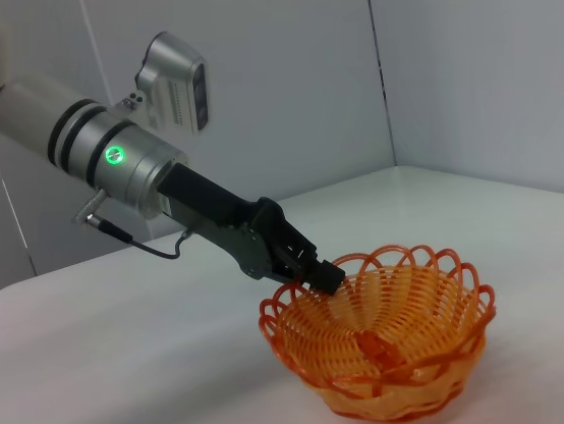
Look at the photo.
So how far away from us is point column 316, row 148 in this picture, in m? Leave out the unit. 0.930
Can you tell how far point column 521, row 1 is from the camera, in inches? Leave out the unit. 25.5
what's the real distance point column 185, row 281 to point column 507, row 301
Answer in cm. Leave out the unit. 33.4
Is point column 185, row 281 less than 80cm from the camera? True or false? true
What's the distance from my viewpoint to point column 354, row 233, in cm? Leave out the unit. 68.1
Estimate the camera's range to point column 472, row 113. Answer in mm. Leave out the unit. 774
